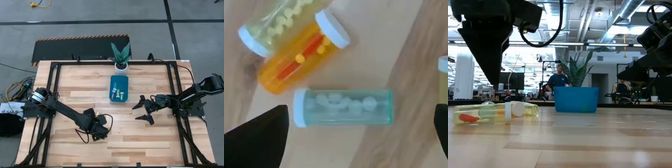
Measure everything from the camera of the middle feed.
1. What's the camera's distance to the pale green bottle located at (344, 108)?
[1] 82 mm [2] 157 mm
2
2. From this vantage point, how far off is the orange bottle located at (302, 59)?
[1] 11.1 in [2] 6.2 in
2
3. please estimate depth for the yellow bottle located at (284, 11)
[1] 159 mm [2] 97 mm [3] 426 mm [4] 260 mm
1
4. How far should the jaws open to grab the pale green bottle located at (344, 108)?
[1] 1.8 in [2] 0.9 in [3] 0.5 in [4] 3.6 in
2
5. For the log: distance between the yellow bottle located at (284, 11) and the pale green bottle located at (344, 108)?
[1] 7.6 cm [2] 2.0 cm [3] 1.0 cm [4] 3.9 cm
1
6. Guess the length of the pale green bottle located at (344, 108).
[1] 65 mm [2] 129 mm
1
